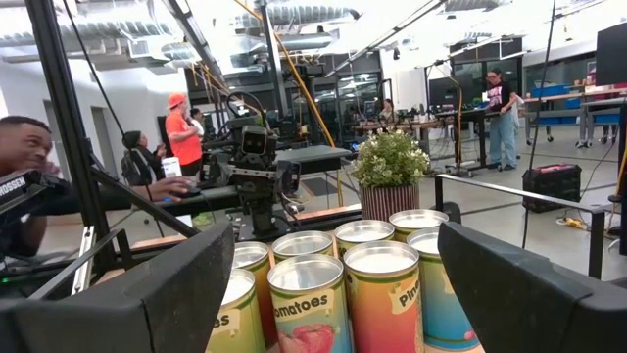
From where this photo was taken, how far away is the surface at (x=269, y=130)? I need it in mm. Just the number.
614
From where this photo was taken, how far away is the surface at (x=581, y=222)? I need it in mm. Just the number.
2419
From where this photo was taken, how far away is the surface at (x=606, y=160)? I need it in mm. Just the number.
3560
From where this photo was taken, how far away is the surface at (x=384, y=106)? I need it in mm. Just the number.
4545
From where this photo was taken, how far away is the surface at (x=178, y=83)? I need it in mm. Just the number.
4542
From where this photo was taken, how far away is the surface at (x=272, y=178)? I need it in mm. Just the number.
603
